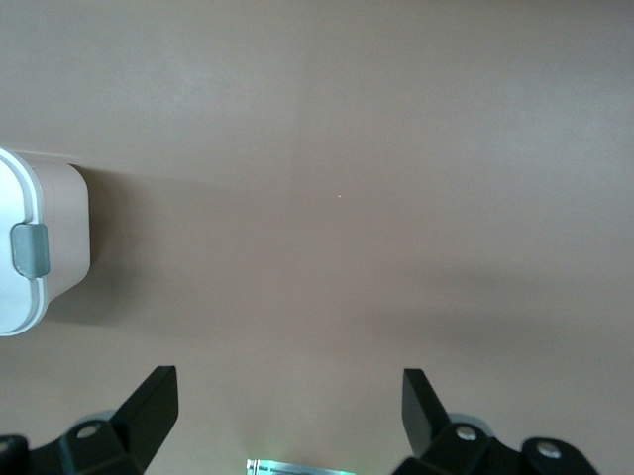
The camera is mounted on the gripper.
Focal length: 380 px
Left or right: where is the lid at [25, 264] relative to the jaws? left
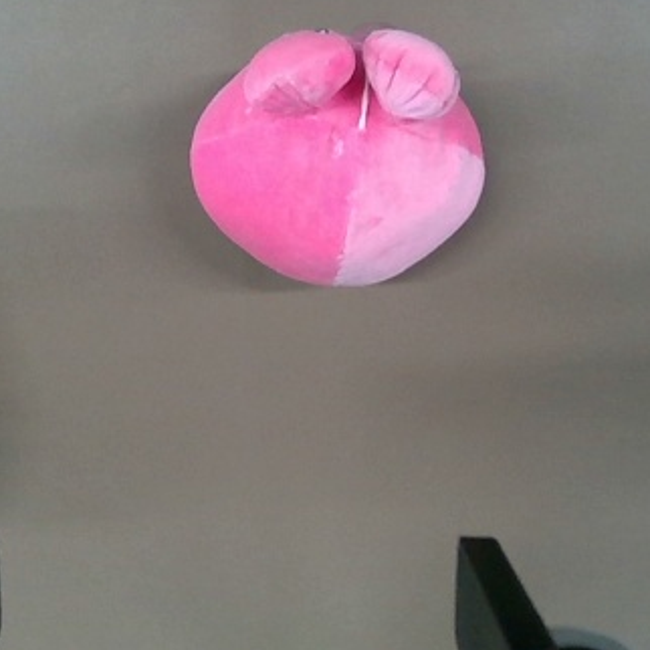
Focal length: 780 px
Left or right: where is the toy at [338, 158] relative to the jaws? right
